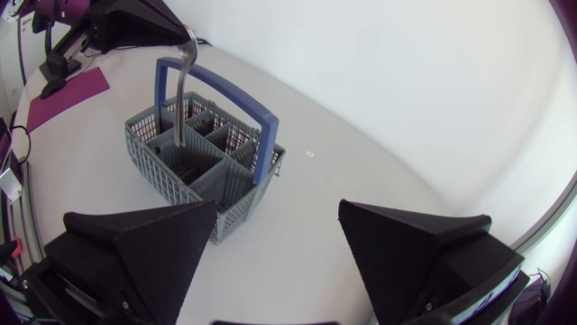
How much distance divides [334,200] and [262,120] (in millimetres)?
298

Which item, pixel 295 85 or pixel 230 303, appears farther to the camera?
pixel 295 85

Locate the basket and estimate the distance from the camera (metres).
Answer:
(203, 157), 0.297 metres

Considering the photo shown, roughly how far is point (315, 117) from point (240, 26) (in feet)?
1.755

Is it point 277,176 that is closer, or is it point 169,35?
point 169,35

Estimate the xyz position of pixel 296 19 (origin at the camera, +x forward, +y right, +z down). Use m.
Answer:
(0.628, 0.057, -0.477)

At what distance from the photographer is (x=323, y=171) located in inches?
18.83

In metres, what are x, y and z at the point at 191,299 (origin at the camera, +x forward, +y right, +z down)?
(0.212, -0.124, 0.205)

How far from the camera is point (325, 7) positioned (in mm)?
550

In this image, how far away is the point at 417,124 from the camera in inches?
21.96

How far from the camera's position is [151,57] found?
0.661 metres

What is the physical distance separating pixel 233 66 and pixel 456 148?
2.923 ft

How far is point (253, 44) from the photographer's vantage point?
775 millimetres

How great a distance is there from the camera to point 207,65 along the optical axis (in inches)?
28.18

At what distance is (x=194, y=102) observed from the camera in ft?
1.165

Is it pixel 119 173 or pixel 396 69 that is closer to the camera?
pixel 119 173

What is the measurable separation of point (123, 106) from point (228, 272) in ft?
1.608

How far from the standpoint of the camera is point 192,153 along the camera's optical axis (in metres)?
0.307
